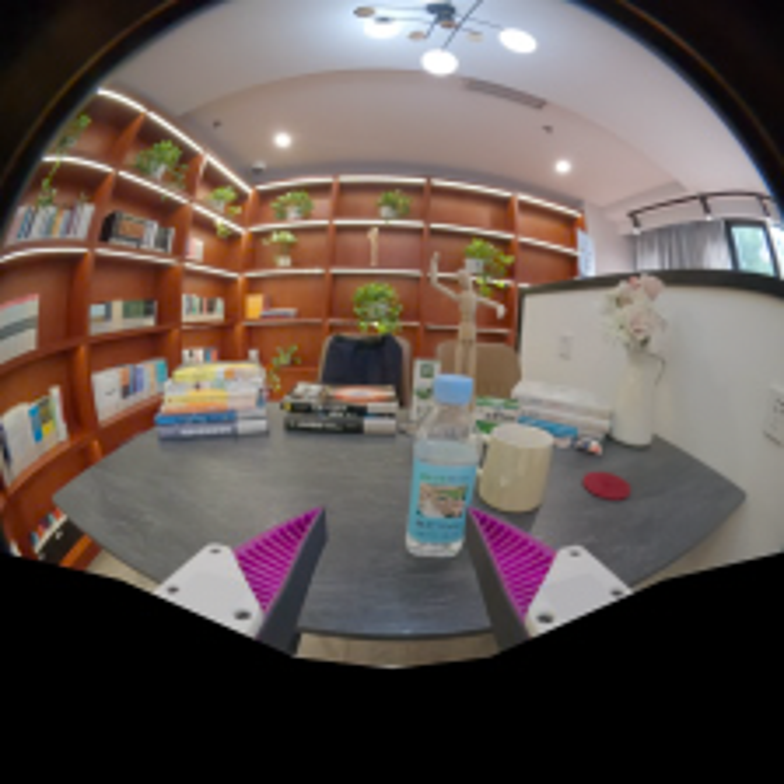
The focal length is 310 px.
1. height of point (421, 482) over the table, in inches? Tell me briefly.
Its height is 3.3 inches.
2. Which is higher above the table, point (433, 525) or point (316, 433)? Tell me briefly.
Point (433, 525) is higher.
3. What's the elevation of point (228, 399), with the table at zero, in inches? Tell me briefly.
Its height is 2.2 inches.
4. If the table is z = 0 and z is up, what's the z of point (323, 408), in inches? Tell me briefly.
Its height is 1.4 inches.
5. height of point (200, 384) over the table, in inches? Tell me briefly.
Its height is 3.2 inches.
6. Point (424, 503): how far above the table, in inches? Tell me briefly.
It's 2.5 inches up.
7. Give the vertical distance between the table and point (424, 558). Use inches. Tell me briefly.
It's 0.0 inches up.
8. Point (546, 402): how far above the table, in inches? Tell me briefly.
It's 2.6 inches up.
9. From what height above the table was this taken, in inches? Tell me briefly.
It's 8.3 inches up.
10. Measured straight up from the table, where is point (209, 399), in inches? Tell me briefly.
Its height is 2.2 inches.
